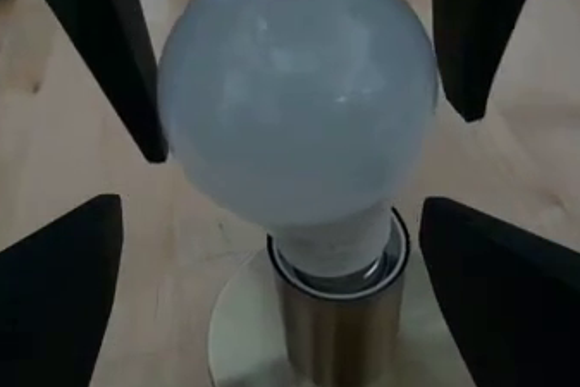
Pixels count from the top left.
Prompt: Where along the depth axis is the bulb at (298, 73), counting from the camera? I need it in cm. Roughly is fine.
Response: 11

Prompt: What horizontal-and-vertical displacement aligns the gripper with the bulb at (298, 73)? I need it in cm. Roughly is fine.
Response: right: 1, then up: 3

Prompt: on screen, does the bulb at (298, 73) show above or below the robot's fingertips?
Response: above

